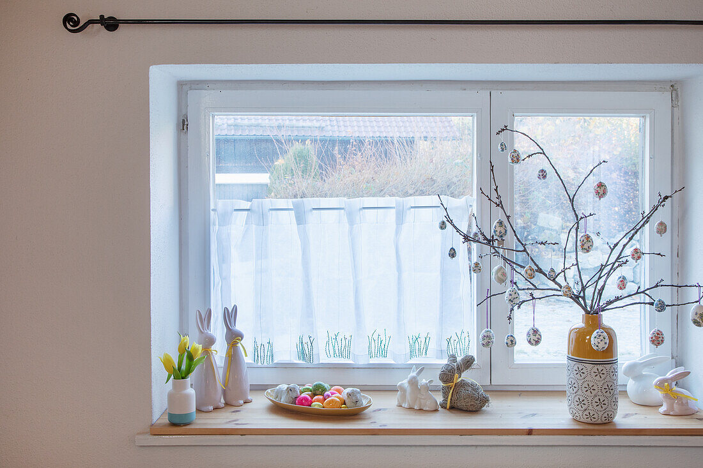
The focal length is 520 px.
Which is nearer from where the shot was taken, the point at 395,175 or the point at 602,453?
the point at 602,453

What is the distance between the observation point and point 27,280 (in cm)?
145

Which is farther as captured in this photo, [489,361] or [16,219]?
[489,361]

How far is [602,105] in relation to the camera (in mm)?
1690

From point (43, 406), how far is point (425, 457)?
1088 mm

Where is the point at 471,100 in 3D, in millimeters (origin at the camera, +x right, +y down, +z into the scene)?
(397, -440, 1698)

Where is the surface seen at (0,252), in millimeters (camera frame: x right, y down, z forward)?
(-986, 52, 1451)

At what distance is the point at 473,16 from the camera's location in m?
1.46

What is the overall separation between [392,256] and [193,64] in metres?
0.84

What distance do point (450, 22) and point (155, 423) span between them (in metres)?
1.40

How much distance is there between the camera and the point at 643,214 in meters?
1.49

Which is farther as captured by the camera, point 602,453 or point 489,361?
point 489,361

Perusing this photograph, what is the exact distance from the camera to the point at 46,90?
1.44 meters

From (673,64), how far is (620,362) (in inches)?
37.1

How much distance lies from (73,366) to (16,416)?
211 millimetres

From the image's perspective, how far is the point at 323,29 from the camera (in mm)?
1461

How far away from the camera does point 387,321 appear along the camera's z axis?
5.61 ft

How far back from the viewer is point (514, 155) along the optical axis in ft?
4.60

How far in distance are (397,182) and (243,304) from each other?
2.14 feet

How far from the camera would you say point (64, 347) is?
4.78ft

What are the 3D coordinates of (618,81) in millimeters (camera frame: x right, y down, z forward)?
(877, -501, 1691)
